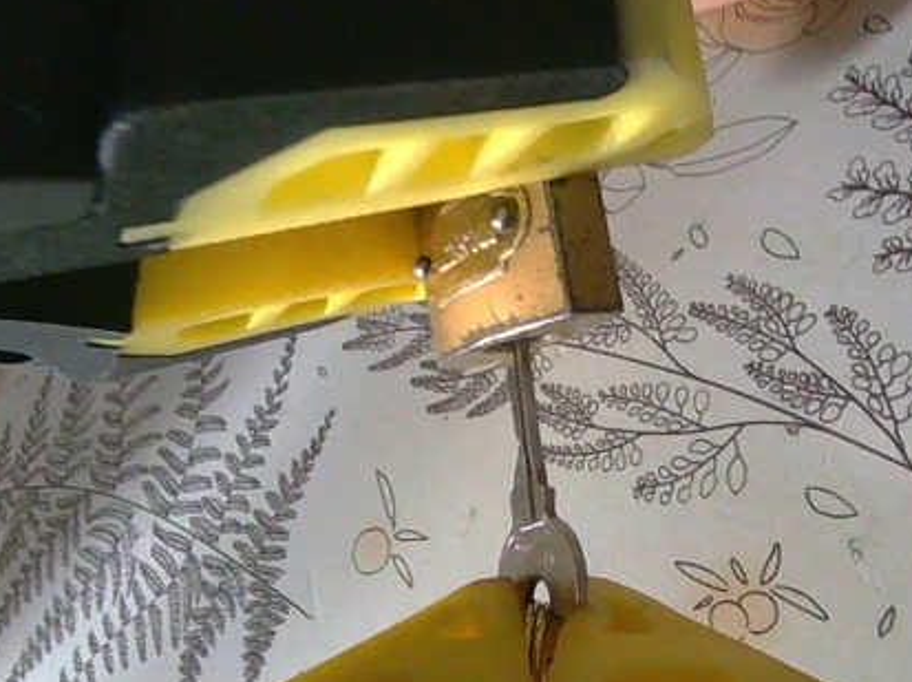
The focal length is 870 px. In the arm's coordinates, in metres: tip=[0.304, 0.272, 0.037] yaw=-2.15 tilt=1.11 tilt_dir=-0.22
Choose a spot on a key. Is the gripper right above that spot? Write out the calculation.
Key: at (531, 515)
Spot straight below the gripper: (638, 661)
Gap right in the image ≈ 0.003 m
Gap up in the image ≈ 0.012 m
Image right, in the arm's axes = (cos(yaw), sin(yaw)) = (cos(-2.15), sin(-2.15)) = (-0.547, -0.837)
Image up, in the arm's axes = (-sin(yaw), cos(yaw)) = (0.837, -0.547)
Move = gap right · image right + gap up · image up = 0.003 · (-0.547, -0.837) + 0.012 · (0.837, -0.547) = (0.008, -0.009) m
Goal = tip + move = (0.304, 0.272) + (0.008, -0.009) = (0.312, 0.263) m
Distance to move = √(0.008² + (-0.009)²) = 0.012 m
Lined up (within 0.02 m)? 0.012 < 0.02, so yes
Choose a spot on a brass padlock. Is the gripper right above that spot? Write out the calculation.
Brass padlock: at (502, 279)
Spot straight below the gripper: (638, 661)
Gap right in the image ≈ 0.010 m (as if seen from straight overhead; perspective puts the point's pixel left of the landing spot)
Gap up in the image ≈ 0.033 m
Image right, in the arm's axes = (cos(yaw), sin(yaw)) = (cos(-2.15), sin(-2.15)) = (-0.547, -0.837)
Image up, in the arm's axes = (-sin(yaw), cos(yaw)) = (0.837, -0.547)
Move = gap right · image right + gap up · image up = 0.010 · (-0.547, -0.837) + 0.033 · (0.837, -0.547) = (0.022, -0.026) m
Goal = tip + move = (0.304, 0.272) + (0.022, -0.026) = (0.326, 0.246) m
Distance to move = √(0.022² + (-0.026)²) = 0.034 m
Lined up (within 0.02 m)? 0.034 ≥ 0.02, so no
